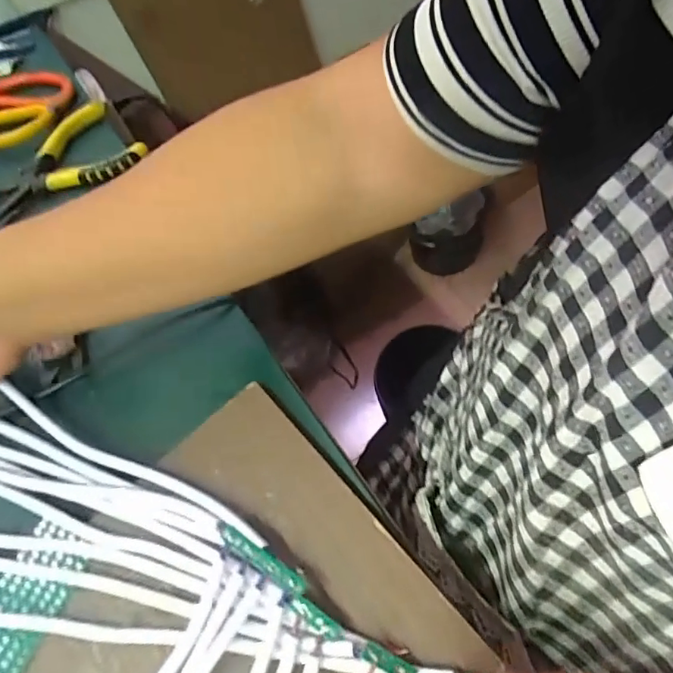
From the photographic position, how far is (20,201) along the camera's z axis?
1.514 ft

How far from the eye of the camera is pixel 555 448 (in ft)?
0.706

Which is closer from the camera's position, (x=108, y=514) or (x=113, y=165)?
(x=108, y=514)

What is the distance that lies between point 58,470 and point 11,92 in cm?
39.3

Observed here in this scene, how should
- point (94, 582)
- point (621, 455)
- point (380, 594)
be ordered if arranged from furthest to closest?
point (94, 582) → point (380, 594) → point (621, 455)

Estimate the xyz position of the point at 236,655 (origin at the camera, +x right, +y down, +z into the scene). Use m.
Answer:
(-0.043, 0.145, 0.271)

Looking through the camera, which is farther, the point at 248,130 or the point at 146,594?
the point at 146,594

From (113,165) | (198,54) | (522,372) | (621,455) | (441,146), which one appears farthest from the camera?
(198,54)

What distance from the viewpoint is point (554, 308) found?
21.5cm

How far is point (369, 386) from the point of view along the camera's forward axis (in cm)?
110.9

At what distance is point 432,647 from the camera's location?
25.6 centimetres

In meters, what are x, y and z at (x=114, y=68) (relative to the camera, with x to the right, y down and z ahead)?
(-0.284, -0.352, 0.684)

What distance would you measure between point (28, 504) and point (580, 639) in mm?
304

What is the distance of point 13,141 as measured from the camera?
19.57 inches

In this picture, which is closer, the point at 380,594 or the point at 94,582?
the point at 380,594

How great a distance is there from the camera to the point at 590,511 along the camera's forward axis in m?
0.227

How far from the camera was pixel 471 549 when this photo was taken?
1.072ft

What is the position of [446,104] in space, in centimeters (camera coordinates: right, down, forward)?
(4.7, -9.8, 20.6)

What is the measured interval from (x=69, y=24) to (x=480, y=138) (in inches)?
24.20

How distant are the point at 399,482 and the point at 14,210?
1.259 ft

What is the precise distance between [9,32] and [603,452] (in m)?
0.708

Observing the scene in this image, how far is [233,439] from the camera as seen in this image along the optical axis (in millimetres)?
326

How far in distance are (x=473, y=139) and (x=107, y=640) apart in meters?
0.293
